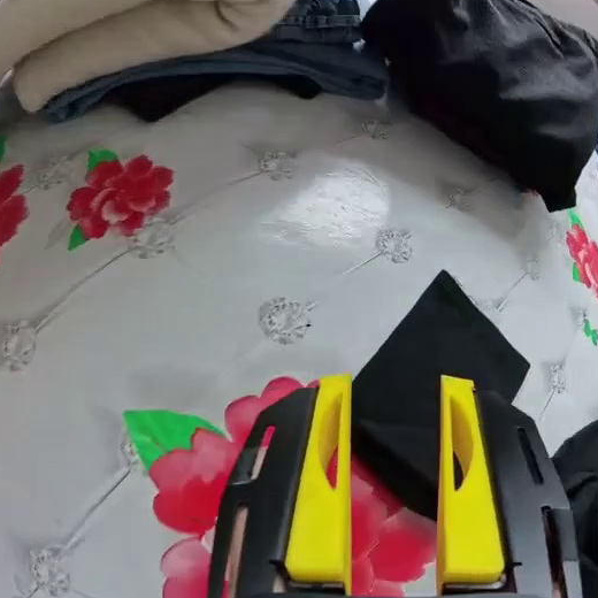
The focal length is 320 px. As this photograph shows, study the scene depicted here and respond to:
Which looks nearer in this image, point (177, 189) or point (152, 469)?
point (152, 469)

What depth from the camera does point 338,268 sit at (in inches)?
9.43

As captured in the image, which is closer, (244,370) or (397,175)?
(244,370)

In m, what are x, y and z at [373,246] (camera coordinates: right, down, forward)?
(0.057, -0.043, 0.254)

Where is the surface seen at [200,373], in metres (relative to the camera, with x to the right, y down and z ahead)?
(-0.061, 0.041, 0.193)

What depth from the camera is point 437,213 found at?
0.943ft

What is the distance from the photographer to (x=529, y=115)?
0.802 feet

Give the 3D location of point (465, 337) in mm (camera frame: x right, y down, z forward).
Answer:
(136, 28, 242)

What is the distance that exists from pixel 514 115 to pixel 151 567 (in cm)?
45.8

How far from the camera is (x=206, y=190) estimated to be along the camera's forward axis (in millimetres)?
241

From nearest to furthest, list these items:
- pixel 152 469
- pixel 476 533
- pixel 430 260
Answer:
pixel 476 533 < pixel 152 469 < pixel 430 260

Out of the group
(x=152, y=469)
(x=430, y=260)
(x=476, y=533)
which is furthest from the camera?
(x=430, y=260)

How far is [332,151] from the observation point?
0.928 feet

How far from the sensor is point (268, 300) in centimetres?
21.9

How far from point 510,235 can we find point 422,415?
24.0 cm

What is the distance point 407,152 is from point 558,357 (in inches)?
10.74

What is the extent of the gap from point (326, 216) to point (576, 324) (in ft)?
1.070

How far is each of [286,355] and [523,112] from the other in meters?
0.313

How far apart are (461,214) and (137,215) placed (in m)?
0.284

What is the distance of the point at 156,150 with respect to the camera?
24.5 cm

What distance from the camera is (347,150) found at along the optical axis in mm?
288

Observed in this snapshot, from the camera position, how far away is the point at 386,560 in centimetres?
16.2

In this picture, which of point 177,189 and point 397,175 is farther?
point 397,175
